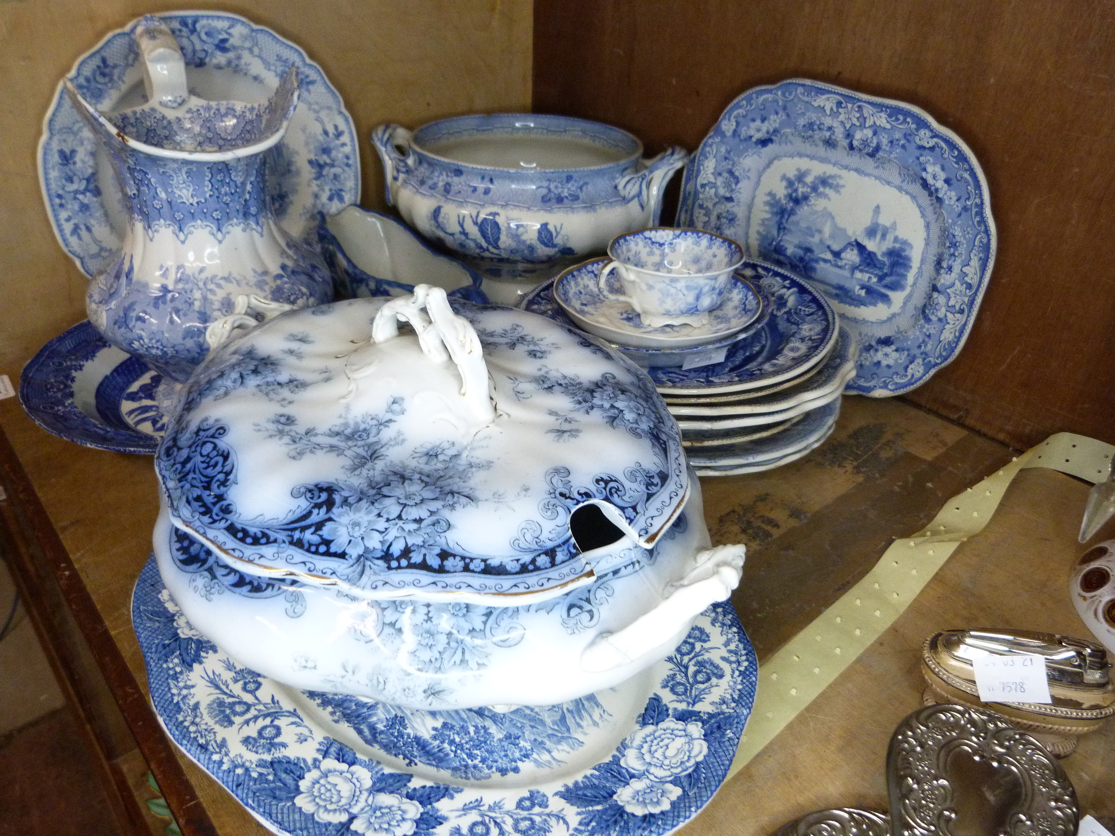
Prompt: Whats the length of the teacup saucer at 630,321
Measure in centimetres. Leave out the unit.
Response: 14.2

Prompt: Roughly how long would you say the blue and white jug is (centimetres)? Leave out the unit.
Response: 24.0

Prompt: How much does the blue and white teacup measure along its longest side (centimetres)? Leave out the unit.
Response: 10.2

